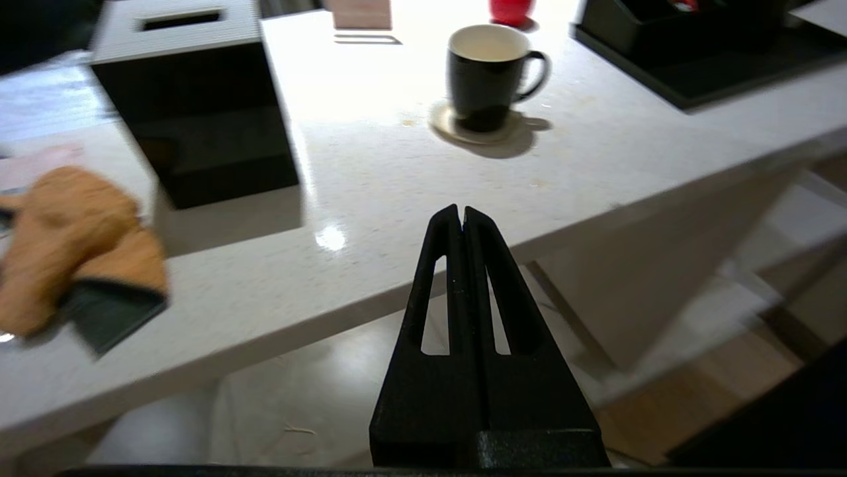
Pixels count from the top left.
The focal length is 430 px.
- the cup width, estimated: 4 inches.
